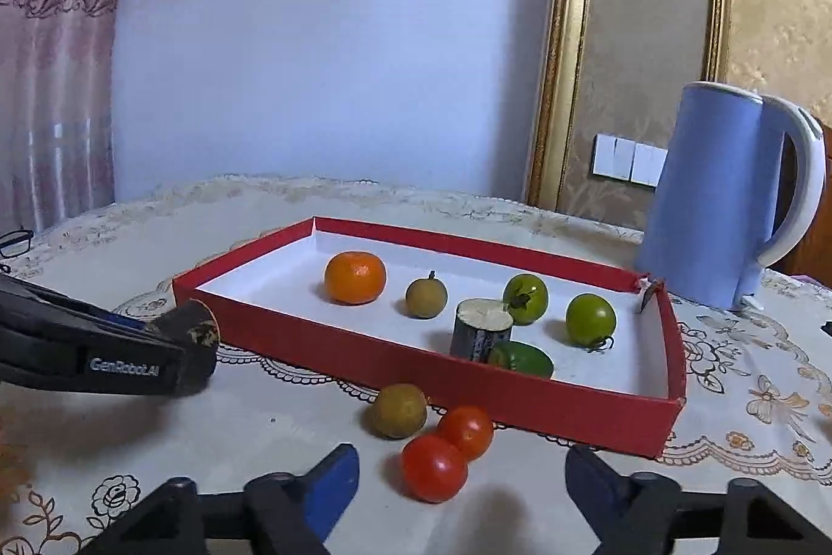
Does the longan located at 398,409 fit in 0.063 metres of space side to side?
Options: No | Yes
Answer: Yes
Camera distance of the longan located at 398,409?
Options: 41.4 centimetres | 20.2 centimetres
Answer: 20.2 centimetres
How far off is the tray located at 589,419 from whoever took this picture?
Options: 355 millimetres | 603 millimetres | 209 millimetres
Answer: 209 millimetres
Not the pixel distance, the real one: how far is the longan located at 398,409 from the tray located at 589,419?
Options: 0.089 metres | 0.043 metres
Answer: 0.089 metres
